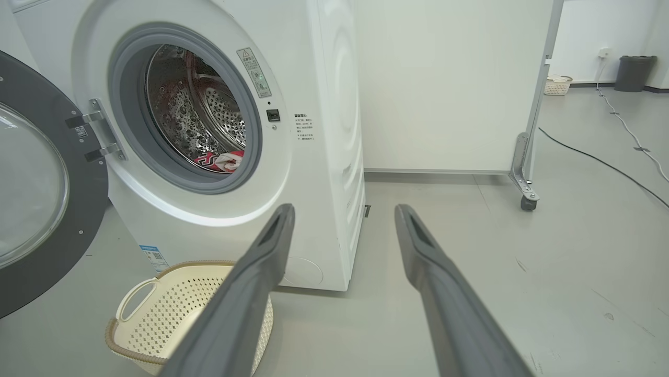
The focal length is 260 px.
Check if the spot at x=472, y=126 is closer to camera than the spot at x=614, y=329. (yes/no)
no

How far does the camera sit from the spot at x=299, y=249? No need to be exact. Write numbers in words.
fifty-eight centimetres

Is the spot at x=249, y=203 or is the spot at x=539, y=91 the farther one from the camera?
the spot at x=539, y=91

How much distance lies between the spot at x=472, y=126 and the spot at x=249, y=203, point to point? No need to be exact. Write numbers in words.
eighty-one centimetres

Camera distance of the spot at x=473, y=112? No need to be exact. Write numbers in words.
eighty-eight centimetres

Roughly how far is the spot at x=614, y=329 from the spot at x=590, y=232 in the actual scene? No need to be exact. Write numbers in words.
thirty-seven centimetres

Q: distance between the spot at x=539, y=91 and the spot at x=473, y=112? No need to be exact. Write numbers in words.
twenty centimetres

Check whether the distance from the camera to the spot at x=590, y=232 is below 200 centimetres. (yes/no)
yes

